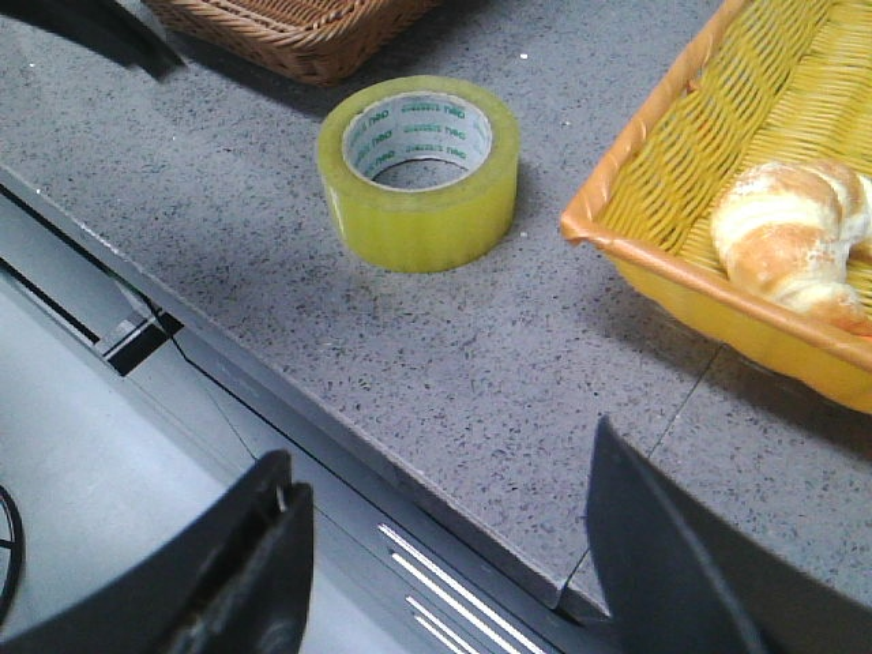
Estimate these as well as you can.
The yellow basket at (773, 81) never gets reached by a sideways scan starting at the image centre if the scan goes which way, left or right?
left
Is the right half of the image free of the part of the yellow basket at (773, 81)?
no
